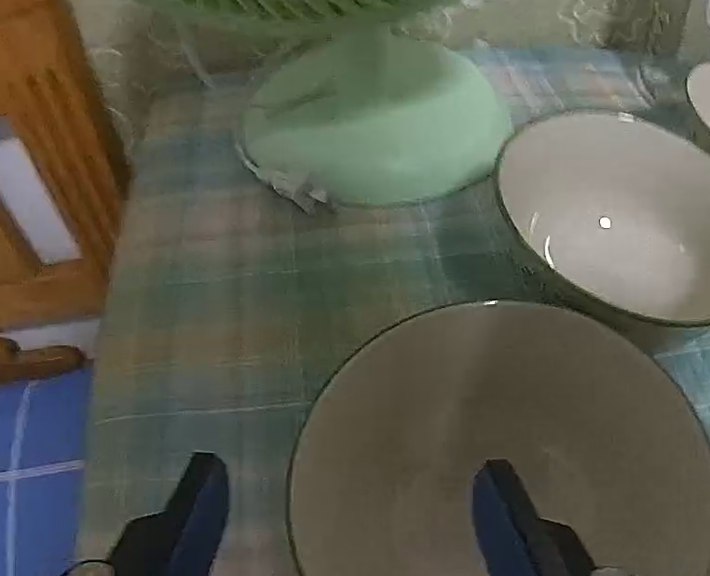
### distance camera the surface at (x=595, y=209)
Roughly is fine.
Approximately 26 cm.

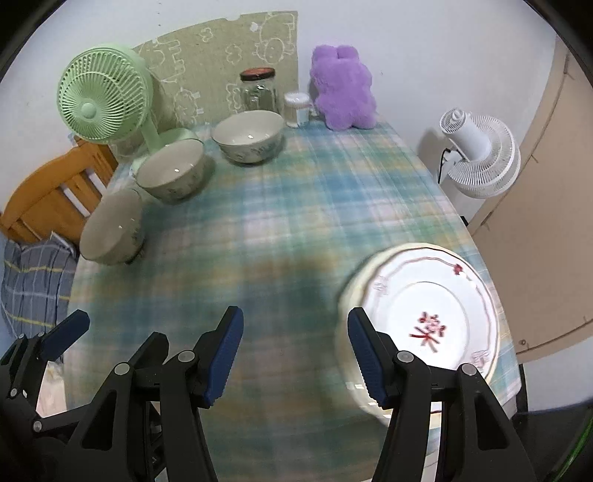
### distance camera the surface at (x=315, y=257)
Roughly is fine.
Approximately 29 cm.

